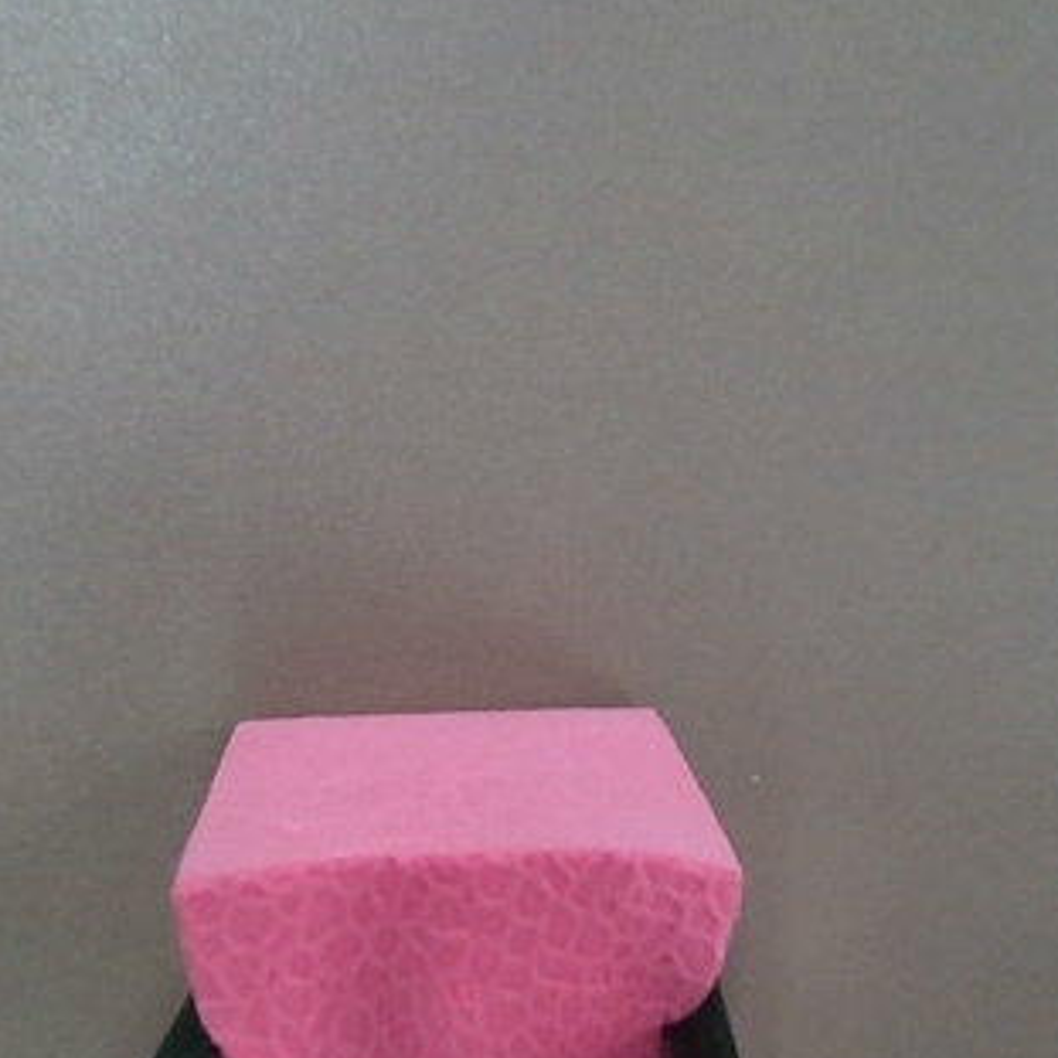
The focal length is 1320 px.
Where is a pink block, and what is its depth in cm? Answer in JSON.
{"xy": [450, 920], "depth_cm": 13.1}
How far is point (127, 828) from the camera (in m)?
0.184
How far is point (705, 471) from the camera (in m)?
0.189
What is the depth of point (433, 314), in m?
0.183
